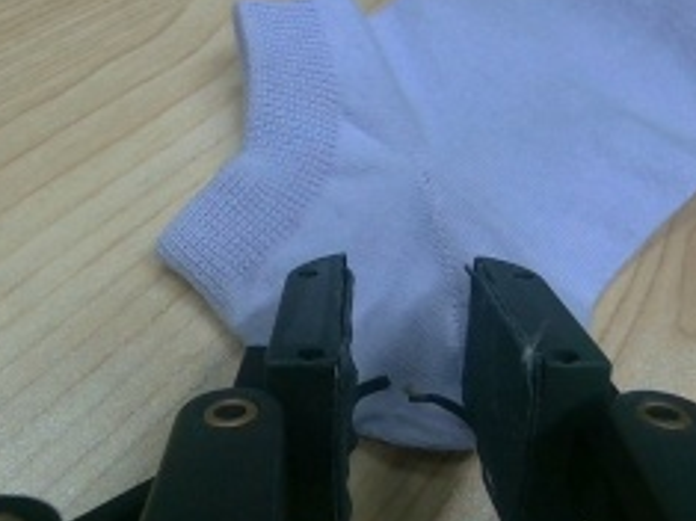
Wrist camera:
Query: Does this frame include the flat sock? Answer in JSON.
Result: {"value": true}
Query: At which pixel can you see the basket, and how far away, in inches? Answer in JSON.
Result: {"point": null, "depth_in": null}
